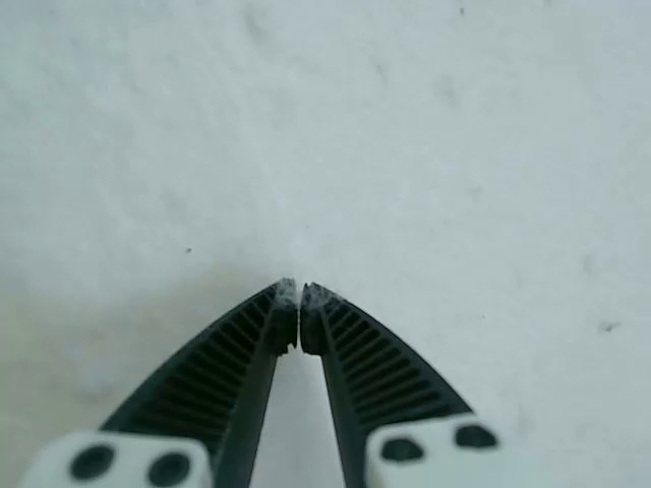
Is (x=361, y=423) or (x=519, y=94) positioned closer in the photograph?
(x=361, y=423)

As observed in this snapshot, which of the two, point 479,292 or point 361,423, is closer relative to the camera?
point 361,423

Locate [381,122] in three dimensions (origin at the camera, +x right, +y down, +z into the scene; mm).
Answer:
(23, -42, 169)

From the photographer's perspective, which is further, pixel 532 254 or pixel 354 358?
pixel 532 254

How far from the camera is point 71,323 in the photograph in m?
0.152

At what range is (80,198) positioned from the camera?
0.154 meters

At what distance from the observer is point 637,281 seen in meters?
0.178

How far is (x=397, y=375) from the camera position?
97mm

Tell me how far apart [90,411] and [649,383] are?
20.3cm

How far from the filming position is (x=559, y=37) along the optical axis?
180mm

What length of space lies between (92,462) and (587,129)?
19.1cm

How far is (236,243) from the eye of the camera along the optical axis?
6.28 inches

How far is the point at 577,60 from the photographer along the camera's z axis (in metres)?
0.180

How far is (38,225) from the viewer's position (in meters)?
0.152

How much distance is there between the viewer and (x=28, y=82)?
6.04 inches

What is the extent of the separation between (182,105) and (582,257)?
0.515 feet

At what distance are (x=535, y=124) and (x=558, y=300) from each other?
0.067 m

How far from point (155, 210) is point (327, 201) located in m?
0.059

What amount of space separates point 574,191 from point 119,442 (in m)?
0.172

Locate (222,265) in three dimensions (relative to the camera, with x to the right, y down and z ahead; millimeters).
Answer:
(-34, 10, 159)

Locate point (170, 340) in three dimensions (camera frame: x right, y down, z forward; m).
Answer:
(-0.050, 0.034, 0.155)
